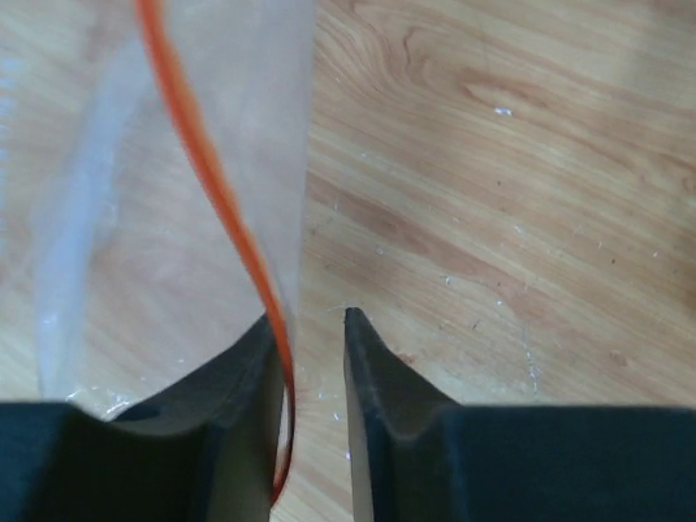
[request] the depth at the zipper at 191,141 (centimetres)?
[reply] 30.7 cm.
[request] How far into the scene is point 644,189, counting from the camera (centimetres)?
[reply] 26.5 cm.
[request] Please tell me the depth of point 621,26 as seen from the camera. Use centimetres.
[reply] 27.6 cm.
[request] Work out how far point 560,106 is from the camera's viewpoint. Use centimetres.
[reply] 27.6 cm.
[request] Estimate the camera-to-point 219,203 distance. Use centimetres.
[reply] 29.9 cm.
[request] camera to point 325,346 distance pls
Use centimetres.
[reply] 28.0 cm.
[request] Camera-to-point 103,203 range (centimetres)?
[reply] 31.1 cm.
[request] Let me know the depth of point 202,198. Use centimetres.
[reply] 30.1 cm.
